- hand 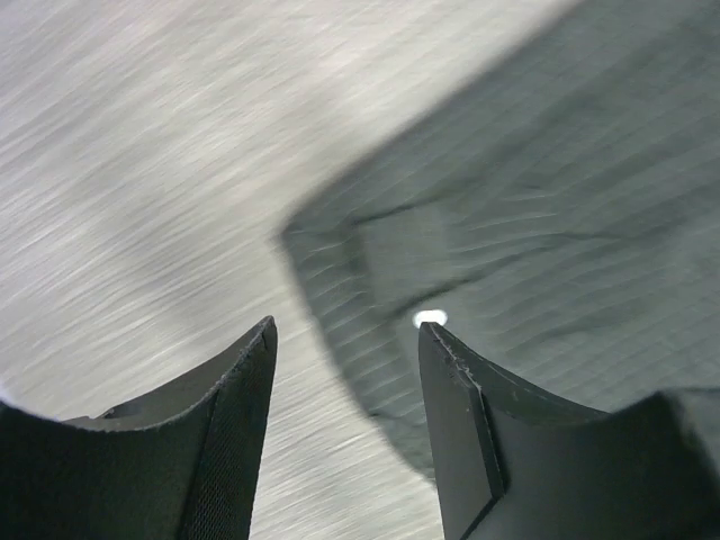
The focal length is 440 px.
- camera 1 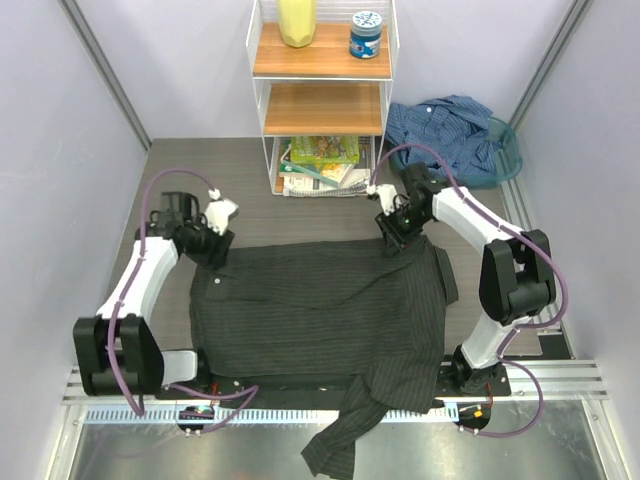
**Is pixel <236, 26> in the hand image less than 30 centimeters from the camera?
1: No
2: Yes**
2

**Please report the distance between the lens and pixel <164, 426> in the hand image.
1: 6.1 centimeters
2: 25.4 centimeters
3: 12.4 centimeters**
1

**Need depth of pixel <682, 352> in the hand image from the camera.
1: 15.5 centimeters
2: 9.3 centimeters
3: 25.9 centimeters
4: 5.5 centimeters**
3

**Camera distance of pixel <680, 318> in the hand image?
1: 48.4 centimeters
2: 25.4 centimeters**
2

